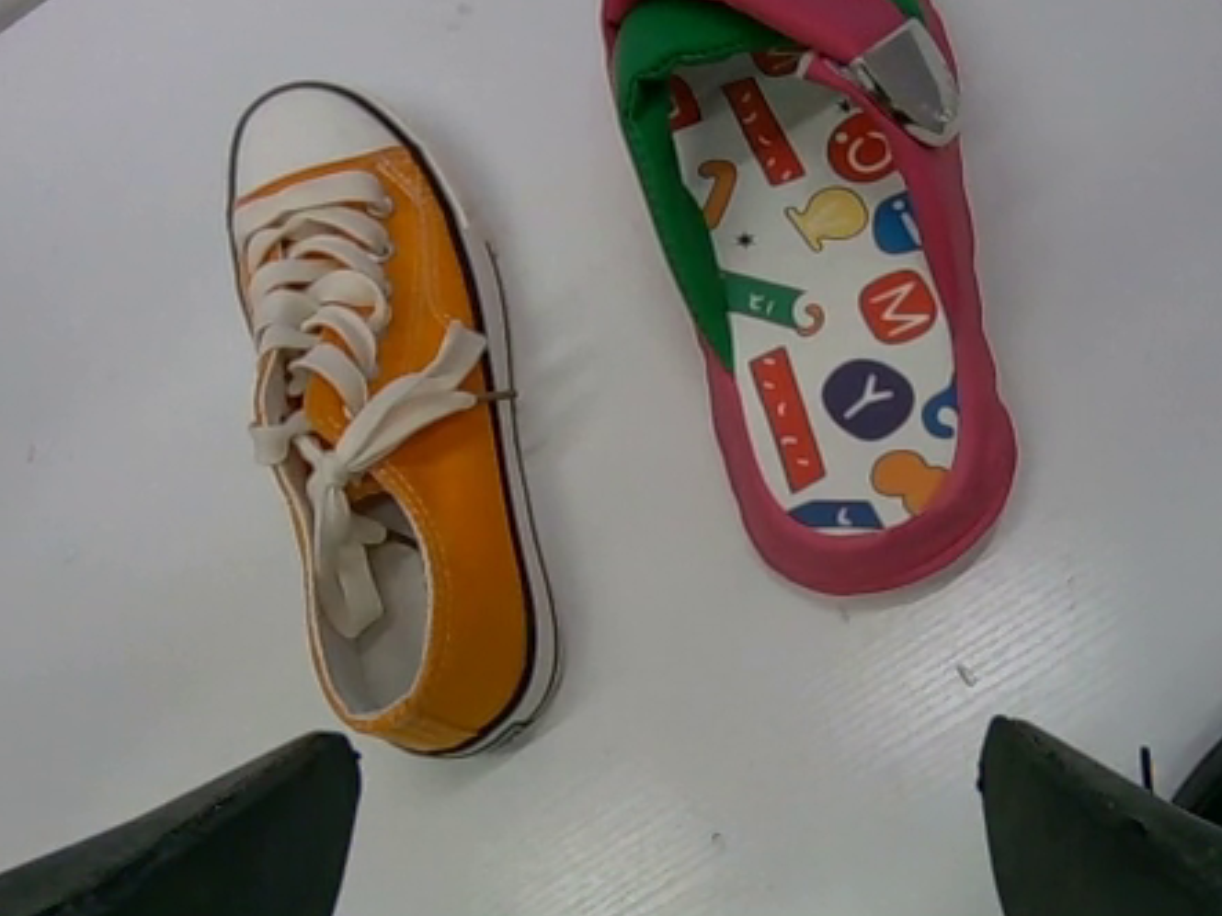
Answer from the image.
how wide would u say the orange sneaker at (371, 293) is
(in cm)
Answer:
Roughly 7.7 cm
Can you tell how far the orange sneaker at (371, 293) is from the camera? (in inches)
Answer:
Roughly 13.3 in
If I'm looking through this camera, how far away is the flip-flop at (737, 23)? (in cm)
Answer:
Roughly 29.7 cm
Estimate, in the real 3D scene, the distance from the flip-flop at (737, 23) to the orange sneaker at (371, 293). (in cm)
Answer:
Roughly 13.5 cm
